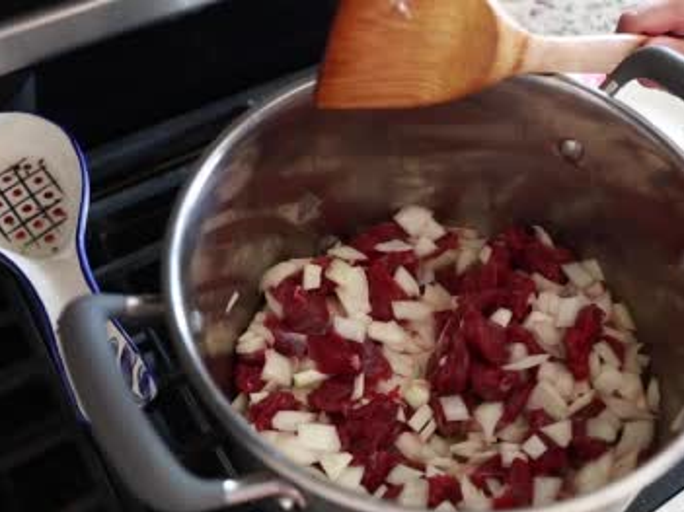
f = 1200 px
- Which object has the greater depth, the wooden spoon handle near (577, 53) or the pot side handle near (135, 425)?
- the wooden spoon handle
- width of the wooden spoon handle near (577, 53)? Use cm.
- 1.7 centimeters
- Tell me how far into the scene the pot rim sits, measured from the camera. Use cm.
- 45.5 centimeters
